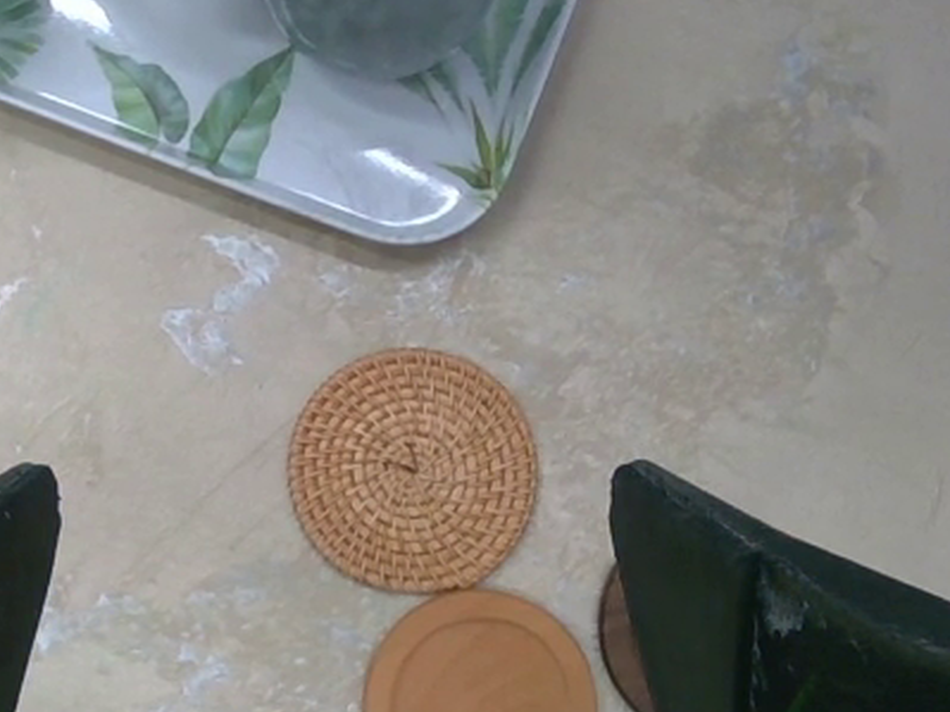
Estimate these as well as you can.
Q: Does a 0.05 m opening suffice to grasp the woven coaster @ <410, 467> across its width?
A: No.
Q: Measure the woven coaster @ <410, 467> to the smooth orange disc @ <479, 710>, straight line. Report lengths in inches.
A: 3.9 in.
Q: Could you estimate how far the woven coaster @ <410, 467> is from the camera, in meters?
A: 0.376 m.
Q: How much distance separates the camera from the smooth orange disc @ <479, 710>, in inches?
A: 14.3 in.
